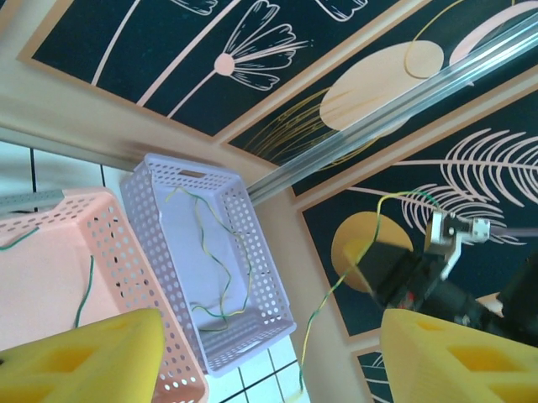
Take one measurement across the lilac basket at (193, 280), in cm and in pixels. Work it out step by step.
Real size ≈ 34.5 cm
Edges: (163, 156), (259, 351)
Size in the image = √((259 − 163)² + (351 − 156)²) = 217 px
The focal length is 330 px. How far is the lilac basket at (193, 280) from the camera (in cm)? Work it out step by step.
Distance from the camera = focal length × real size / size in the image = 330 × 34.5 / 217 = 52.5 cm
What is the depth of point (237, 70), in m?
0.498
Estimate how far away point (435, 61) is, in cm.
63.4
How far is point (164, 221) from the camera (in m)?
0.585
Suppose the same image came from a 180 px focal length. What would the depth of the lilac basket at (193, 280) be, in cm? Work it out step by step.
Distance from the camera = focal length × real size / size in the image = 180 × 34.5 / 217 = 28.6 cm
